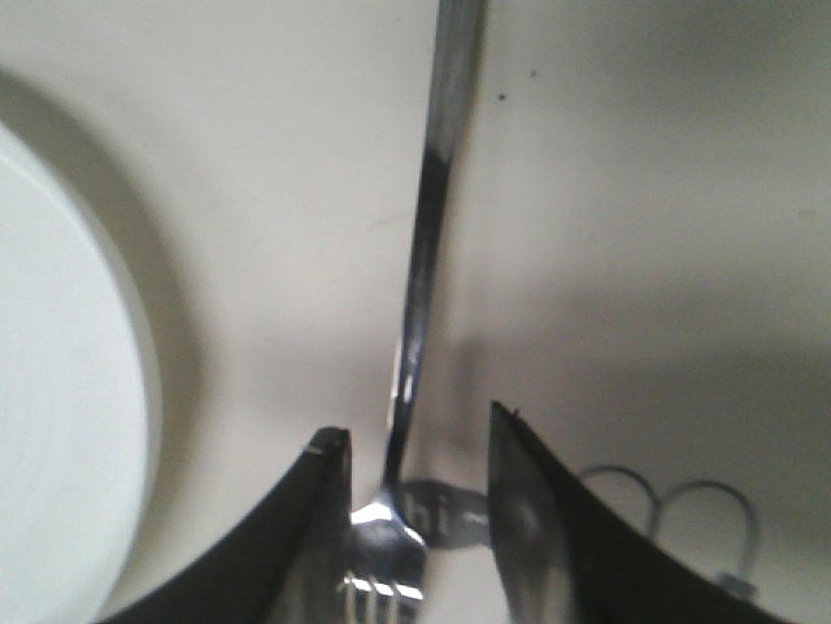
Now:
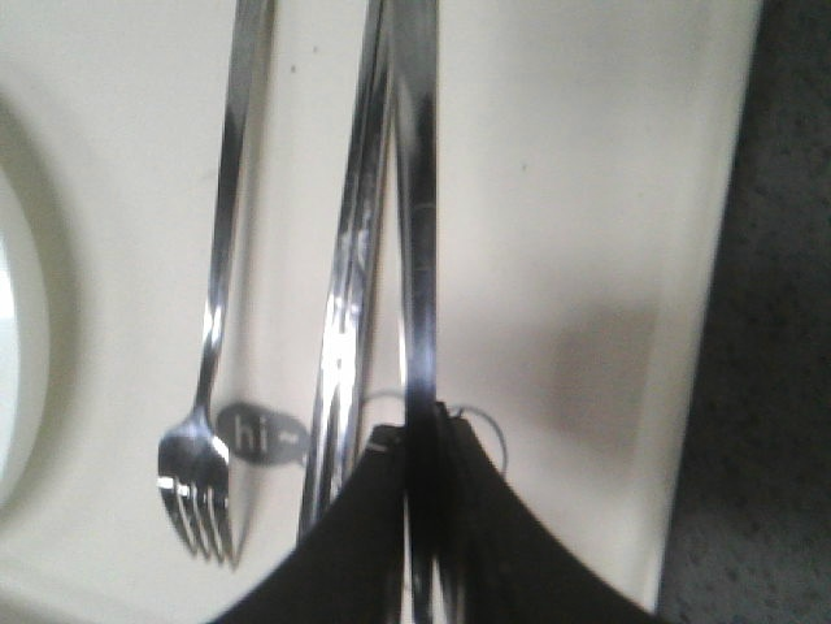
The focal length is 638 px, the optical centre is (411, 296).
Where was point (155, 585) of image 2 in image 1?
out of view
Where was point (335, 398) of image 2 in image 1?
hidden
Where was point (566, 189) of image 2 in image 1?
out of view
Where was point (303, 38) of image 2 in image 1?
[516, 62]
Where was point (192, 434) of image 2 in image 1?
[378, 523]
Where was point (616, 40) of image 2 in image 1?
out of view
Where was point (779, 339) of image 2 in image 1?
out of view
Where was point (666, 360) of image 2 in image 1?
out of view
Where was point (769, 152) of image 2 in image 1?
out of view
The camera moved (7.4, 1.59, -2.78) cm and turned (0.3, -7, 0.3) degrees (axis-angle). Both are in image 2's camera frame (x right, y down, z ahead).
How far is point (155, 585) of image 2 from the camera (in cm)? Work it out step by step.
Same point in image 1: out of view, so can't triangulate
Depth ≈ 21.0 cm
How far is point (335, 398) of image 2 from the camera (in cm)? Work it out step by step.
Same point in image 1: hidden, so can't triangulate
Depth ≈ 18.5 cm
